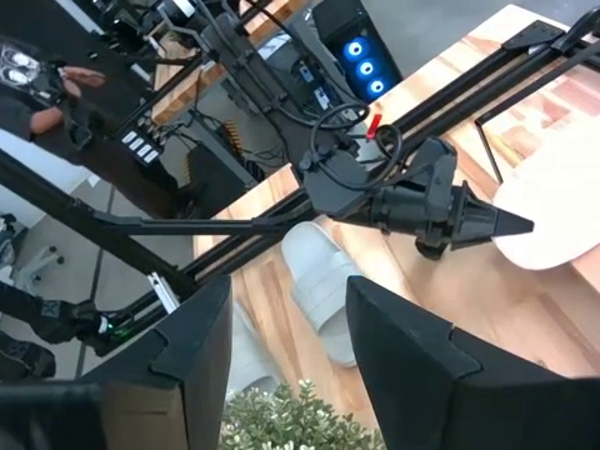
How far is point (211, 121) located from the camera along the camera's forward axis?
68.51 inches

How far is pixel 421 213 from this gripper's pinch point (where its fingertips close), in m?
0.35

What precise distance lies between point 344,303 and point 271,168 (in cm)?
160.1

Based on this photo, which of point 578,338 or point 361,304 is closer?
point 361,304

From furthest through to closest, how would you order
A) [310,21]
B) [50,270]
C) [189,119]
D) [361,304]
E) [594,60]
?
[50,270]
[310,21]
[189,119]
[594,60]
[361,304]

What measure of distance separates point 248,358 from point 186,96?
127.0cm

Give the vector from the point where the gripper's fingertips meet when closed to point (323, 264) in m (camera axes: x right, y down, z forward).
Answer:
(0.031, 0.037, 0.462)

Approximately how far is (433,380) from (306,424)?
0.31 m

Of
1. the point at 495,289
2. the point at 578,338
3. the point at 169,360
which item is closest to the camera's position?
the point at 169,360

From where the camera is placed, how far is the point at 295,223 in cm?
71.9

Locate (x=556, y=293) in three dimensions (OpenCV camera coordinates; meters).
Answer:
(0.268, 0.071, 0.453)

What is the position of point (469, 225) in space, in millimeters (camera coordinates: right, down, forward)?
(169, 0, 426)

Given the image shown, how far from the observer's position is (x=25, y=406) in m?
0.03

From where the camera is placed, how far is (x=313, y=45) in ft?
5.30

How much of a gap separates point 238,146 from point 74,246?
231.1cm

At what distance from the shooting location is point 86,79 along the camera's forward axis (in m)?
1.66

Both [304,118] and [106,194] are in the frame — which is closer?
[304,118]

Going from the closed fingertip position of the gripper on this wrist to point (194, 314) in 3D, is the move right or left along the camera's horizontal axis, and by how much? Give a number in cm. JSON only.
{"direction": "left", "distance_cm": 2.0}

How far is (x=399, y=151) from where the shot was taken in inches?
16.93

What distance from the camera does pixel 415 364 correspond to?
7.4cm

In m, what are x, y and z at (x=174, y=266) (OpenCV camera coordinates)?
(-0.239, 0.079, 0.753)

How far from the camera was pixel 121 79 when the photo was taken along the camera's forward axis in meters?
1.71

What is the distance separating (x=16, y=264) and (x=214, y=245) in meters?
3.88

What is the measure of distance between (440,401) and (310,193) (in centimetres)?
35.0

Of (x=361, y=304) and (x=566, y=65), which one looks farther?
(x=566, y=65)

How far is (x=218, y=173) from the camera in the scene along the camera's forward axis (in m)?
2.46

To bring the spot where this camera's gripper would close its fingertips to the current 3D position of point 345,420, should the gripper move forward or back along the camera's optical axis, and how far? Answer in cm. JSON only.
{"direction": "forward", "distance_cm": 25.2}
